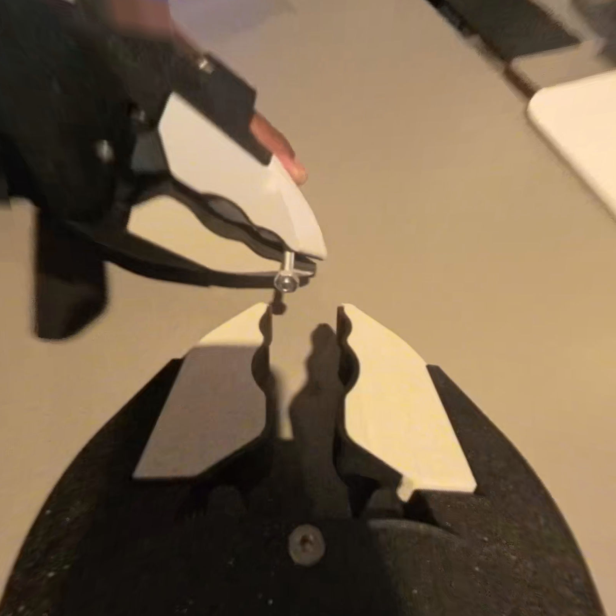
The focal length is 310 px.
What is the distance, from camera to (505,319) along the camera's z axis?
0.190m

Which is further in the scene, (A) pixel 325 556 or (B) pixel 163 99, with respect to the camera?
(B) pixel 163 99

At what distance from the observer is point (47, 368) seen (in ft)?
0.526

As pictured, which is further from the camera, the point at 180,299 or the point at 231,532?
the point at 180,299

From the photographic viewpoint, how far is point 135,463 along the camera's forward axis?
61 mm

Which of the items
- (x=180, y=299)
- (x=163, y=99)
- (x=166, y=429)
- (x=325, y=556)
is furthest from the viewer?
(x=180, y=299)

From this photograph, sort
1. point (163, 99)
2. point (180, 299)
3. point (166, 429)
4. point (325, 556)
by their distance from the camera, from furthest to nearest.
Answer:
point (180, 299) > point (163, 99) > point (166, 429) > point (325, 556)

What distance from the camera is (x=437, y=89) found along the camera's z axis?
0.929ft

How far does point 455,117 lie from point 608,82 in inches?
5.97

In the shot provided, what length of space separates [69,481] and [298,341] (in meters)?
0.126

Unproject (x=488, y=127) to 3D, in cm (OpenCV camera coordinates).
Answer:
(14.6, -14.5, 26.5)

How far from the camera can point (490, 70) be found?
0.299 meters

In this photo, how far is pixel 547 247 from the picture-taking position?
215mm

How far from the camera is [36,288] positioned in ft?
0.594

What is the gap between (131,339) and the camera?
17.1 cm

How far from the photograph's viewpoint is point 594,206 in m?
0.233

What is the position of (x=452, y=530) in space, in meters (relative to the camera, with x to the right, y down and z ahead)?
(0.025, 0.039, 0.052)

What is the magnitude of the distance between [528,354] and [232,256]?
17.7 cm

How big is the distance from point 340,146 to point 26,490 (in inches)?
11.04

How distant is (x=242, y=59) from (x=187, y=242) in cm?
23.1

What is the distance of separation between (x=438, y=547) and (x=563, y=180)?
0.958 feet

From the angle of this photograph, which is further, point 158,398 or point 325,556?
point 158,398

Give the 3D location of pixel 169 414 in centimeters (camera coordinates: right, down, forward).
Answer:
(-3.3, 2.6, 7.2)
